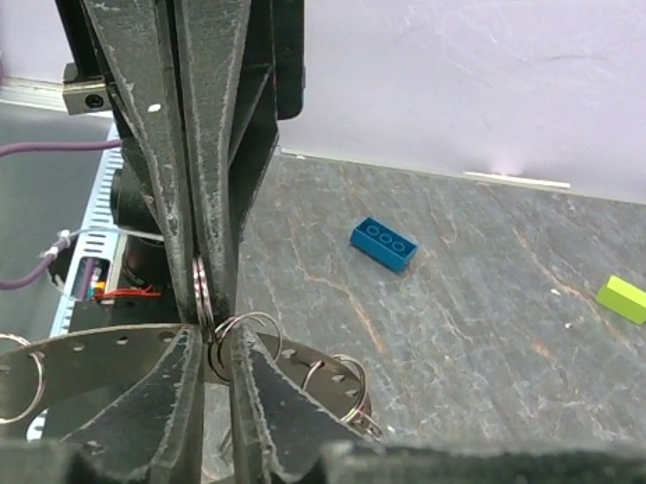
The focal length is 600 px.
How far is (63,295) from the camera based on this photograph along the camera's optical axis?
1.681 feet

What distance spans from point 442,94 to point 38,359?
0.750 metres

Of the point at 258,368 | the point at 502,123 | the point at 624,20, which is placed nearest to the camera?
the point at 258,368

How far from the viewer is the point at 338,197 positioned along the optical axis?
2.379 feet

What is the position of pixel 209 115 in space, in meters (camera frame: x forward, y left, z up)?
(0.141, 0.027, 0.030)

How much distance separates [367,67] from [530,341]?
0.382 m

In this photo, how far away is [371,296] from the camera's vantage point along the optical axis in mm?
621

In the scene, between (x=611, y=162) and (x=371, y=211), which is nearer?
(x=371, y=211)

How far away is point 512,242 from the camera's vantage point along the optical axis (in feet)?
2.454

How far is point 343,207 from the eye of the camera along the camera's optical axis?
71.6cm

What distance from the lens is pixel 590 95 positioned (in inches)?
33.39

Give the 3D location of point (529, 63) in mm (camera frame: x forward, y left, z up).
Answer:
(806, -250, 220)

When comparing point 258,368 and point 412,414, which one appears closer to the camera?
point 258,368

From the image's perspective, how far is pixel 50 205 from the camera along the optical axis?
589 mm

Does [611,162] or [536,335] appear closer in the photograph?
[536,335]

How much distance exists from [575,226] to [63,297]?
24.37 inches

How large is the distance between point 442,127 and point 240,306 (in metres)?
0.435

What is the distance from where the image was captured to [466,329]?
62.2cm

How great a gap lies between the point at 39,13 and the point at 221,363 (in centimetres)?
69.0

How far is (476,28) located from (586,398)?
1.436ft

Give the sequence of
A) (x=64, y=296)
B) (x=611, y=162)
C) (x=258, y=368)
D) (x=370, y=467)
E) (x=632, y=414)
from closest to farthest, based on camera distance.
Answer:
(x=370, y=467) → (x=258, y=368) → (x=64, y=296) → (x=632, y=414) → (x=611, y=162)

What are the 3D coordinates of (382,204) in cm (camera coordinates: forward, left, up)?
(73.8, -6.8, 4.4)

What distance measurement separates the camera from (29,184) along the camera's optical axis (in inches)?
23.75
